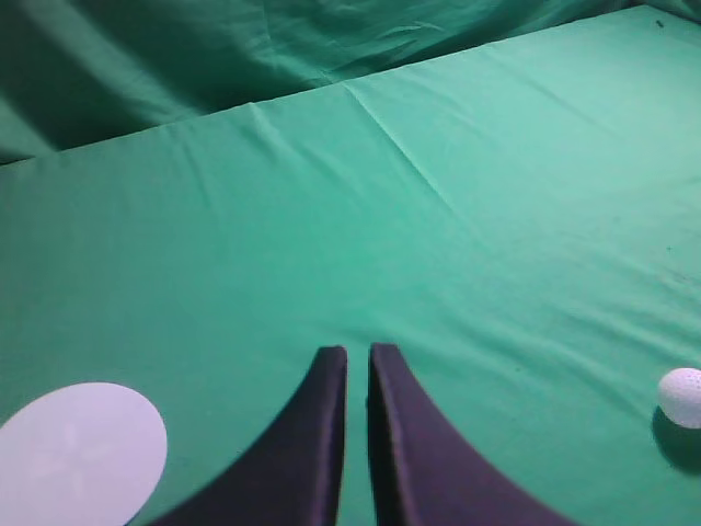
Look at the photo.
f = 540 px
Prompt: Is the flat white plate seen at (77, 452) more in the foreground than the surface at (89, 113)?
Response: Yes.

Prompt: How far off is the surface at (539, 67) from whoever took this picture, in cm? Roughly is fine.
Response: ~74 cm.

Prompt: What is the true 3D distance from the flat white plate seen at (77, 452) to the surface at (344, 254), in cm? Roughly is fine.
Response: ~26 cm.

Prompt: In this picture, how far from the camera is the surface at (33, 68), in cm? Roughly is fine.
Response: ~59 cm.

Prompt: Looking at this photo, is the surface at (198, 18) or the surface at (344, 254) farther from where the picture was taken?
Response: The surface at (198, 18).

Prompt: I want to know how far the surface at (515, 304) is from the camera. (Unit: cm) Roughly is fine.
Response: ~45 cm.

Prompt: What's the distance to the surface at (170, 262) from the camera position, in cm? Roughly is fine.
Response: ~50 cm.

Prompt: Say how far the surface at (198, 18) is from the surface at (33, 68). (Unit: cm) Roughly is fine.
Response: ~19 cm.

